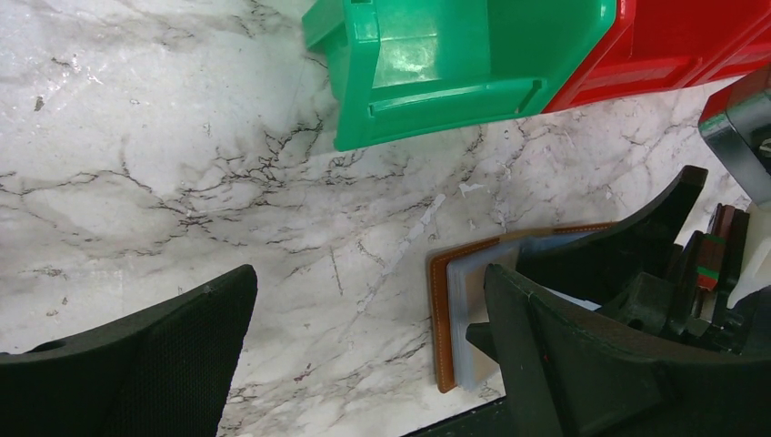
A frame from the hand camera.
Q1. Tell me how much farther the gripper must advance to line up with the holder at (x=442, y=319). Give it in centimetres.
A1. 3.7 centimetres

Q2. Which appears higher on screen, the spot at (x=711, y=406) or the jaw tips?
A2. the jaw tips

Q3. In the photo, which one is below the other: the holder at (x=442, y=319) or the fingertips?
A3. the holder at (x=442, y=319)

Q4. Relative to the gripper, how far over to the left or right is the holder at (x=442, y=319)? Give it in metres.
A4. right by 0.043 metres

